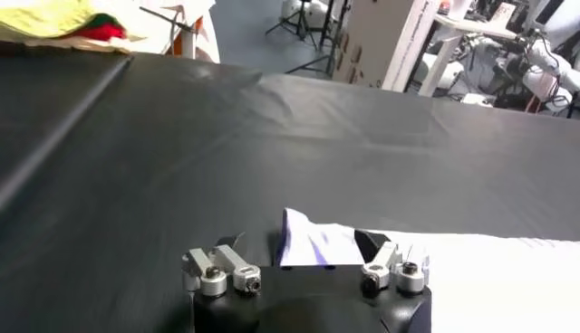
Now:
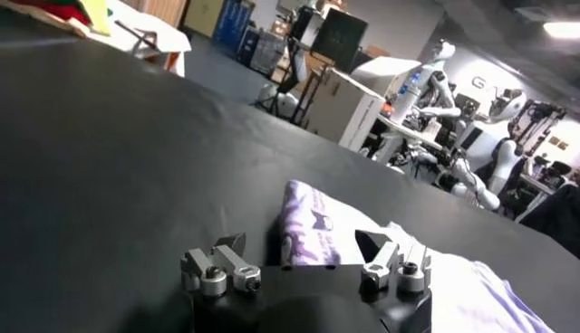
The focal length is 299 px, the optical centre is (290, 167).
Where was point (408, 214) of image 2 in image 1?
[517, 175]
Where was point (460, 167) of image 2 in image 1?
[538, 51]
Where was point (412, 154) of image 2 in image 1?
[472, 43]
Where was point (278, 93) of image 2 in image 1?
[303, 4]
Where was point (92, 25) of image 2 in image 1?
[127, 32]
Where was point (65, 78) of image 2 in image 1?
[146, 132]
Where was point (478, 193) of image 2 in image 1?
[560, 76]
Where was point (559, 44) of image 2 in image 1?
out of view
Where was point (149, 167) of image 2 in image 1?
[270, 229]
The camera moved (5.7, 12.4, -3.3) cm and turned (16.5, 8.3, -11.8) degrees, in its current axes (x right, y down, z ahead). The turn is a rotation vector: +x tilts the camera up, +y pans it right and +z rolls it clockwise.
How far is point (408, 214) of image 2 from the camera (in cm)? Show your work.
In image 1: (517, 175)
Lens distortion: small
Corrected for the turn = (517, 175) rotated by (-16.5, -8.3, 11.8) degrees = (453, 301)
Parallax in y = 301 - 214 = 87 px
Pixels from centre = 301 - 167 = 134 px
Depth = (focal length * move down - pixels from centre * move ahead) / parallax = (299 * 12.4 - 134 * (-3.3)) / 87 = (3707.6 - (-442.2)) / 87 = 4149.8 / 87 = 47.7 cm
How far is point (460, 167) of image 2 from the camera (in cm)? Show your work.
In image 1: (538, 51)
Lens distortion: small
Corrected for the turn = (538, 51) rotated by (-16.5, -8.3, 11.8) degrees = (472, 189)
Parallax in y = 189 - 167 = 22 px
Pixels from centre = 189 - 167 = 22 px
Depth = (focal length * move down - pixels from centre * move ahead) / parallax = (299 * 12.4 - 22 * (-3.3)) / 22 = (3707.6 - (-72.6)) / 22 = 3780.2 / 22 = 171.8 cm
